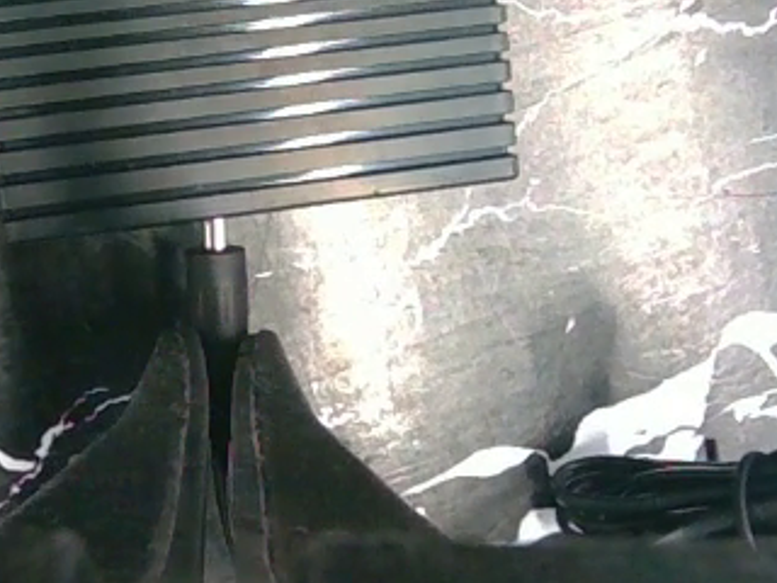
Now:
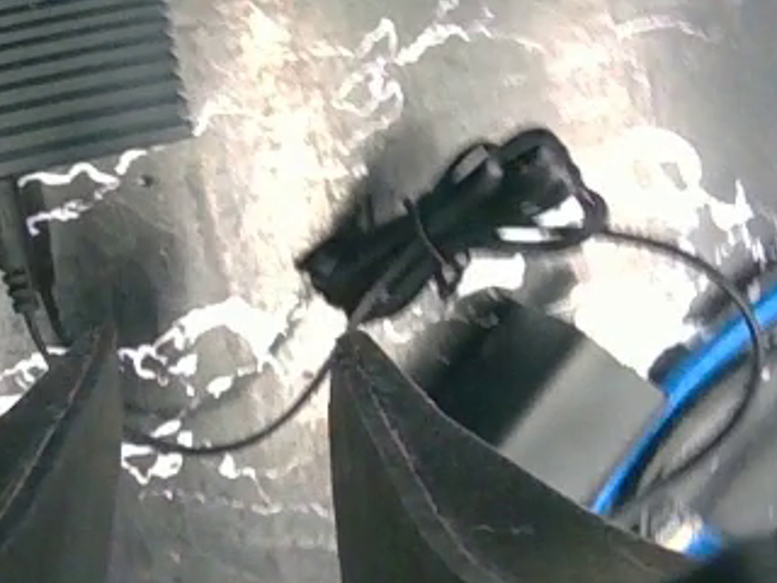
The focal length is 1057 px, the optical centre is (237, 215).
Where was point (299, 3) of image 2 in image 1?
hidden
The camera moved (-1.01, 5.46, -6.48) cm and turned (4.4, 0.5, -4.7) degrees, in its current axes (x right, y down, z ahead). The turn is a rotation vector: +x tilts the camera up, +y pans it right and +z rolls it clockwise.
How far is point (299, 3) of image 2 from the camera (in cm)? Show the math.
Match in image 1: hidden, so can't triangulate
Estimated depth ≈ 22.1 cm
